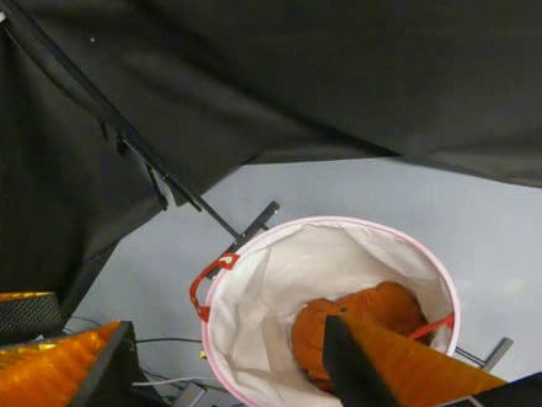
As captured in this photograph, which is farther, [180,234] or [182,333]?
[180,234]

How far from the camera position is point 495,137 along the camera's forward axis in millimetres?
743

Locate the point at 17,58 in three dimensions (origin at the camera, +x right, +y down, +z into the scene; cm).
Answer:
(-61.9, -39.2, 75.4)

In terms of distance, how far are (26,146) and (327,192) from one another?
0.861 metres

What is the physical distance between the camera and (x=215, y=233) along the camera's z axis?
1269 mm

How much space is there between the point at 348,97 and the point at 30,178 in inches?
36.94

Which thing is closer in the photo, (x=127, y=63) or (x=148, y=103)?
(x=127, y=63)

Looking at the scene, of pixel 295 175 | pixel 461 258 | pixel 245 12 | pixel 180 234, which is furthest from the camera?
pixel 180 234

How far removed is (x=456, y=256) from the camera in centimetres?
86.1

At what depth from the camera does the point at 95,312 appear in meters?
1.318

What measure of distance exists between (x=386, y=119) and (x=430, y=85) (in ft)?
0.464

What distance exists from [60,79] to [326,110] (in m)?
0.658

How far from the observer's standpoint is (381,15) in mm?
545

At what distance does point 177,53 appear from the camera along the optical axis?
0.712 meters

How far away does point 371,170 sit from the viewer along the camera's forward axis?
1.030 meters

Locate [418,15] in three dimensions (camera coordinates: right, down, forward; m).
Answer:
(0.247, -0.326, 0.527)

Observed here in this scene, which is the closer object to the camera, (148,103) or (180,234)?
(148,103)

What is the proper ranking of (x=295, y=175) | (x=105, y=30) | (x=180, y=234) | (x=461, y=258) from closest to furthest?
1. (x=105, y=30)
2. (x=461, y=258)
3. (x=295, y=175)
4. (x=180, y=234)

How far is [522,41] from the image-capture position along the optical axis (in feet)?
1.668

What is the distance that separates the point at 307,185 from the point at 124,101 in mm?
553

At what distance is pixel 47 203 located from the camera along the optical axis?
1127 millimetres

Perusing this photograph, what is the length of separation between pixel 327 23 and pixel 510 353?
87.0cm

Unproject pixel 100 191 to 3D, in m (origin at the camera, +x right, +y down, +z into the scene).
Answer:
(-0.578, -0.037, 1.245)
